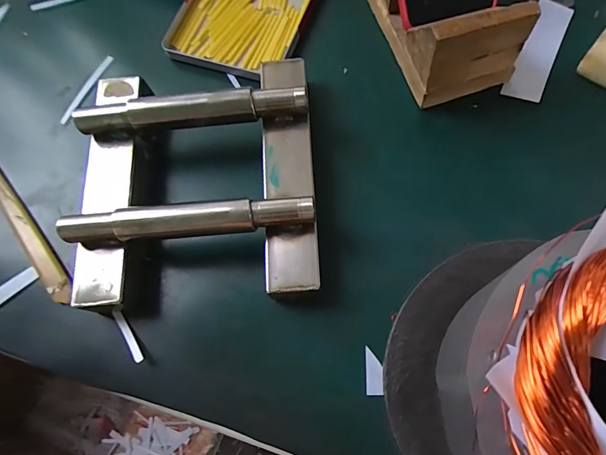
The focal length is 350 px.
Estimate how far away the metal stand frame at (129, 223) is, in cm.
27.8
